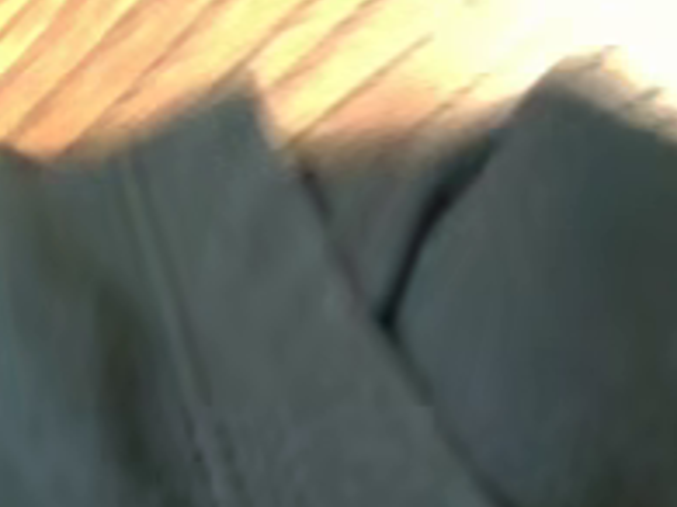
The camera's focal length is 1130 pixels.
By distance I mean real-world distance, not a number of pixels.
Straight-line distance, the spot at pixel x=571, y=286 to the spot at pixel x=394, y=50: 51 mm.
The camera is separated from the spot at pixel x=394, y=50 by 192 mm.
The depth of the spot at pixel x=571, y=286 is 171 mm.
